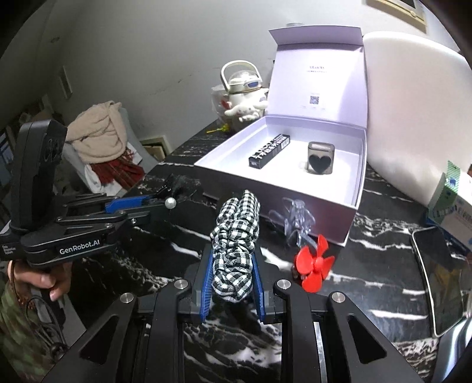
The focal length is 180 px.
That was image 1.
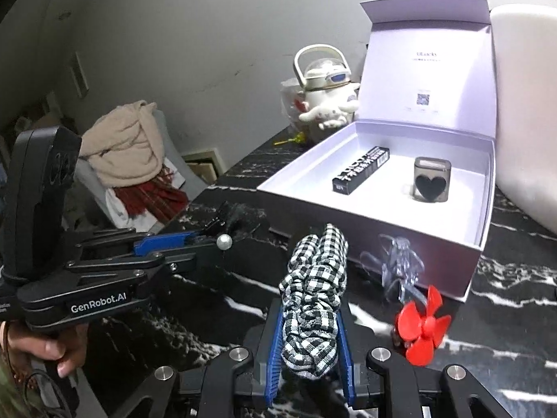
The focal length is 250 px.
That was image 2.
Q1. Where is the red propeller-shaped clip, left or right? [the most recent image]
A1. right

